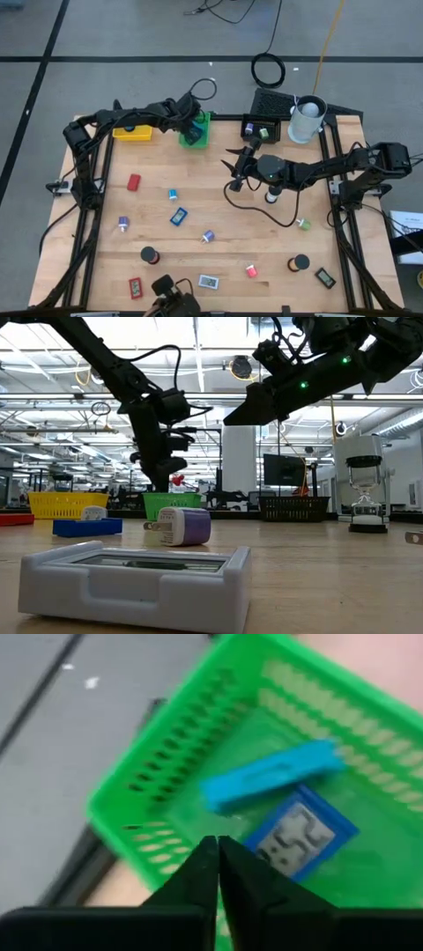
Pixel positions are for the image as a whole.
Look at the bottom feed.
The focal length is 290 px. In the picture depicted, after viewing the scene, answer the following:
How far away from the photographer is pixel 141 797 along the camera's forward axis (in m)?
0.139

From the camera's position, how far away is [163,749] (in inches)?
4.98

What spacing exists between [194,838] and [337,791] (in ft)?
0.260

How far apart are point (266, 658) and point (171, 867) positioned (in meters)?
0.101

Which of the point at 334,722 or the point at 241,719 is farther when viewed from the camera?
the point at 241,719

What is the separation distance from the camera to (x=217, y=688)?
0.417 ft

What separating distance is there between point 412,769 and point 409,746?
0.016 metres

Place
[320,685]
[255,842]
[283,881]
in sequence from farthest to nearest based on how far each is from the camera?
[255,842]
[320,685]
[283,881]

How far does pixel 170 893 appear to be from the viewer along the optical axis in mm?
63

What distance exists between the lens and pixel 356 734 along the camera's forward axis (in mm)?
128

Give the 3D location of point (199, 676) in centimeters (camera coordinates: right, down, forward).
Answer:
(-0.5, -4.6, 11.4)

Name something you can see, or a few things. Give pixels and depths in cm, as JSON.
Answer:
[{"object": "display", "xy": [300, 835], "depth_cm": 13.8}]

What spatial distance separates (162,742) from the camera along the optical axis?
0.123m

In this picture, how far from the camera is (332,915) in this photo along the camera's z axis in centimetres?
3.6

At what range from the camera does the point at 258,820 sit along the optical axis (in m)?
0.155

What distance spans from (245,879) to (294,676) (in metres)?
0.093

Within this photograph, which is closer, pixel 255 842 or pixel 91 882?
pixel 255 842

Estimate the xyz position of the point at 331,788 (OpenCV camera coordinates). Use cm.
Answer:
(6.0, -0.2, 15.1)
